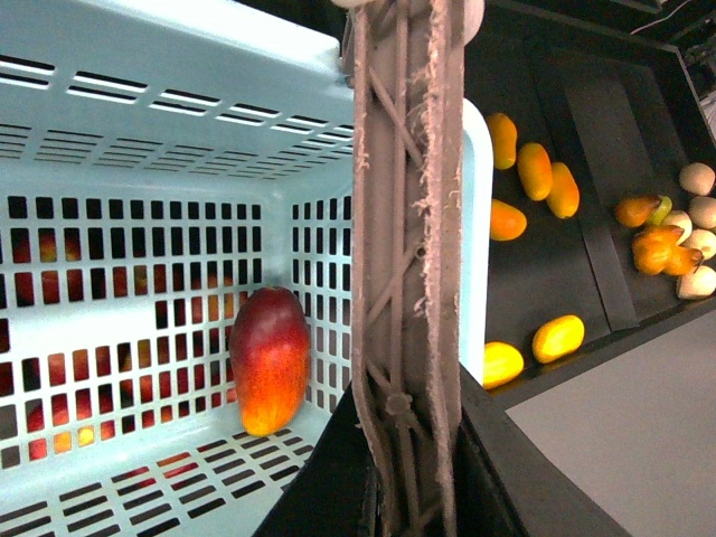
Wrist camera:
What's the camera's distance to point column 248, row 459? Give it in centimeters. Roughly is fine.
32
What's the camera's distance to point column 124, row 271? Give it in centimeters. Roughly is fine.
31
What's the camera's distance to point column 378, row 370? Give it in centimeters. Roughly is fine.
7
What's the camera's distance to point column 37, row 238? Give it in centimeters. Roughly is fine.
28
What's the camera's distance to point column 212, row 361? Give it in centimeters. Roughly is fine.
35
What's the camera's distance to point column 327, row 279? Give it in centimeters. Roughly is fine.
33
